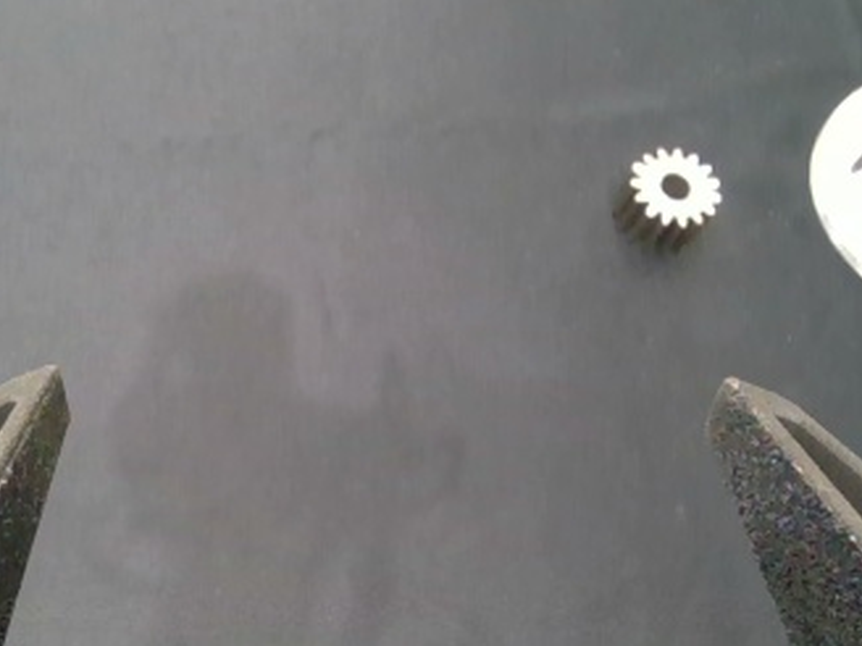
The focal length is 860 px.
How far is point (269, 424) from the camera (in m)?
0.379
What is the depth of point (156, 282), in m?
0.396
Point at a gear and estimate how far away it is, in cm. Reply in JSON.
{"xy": [671, 193], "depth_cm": 40.8}
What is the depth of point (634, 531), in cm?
37.4
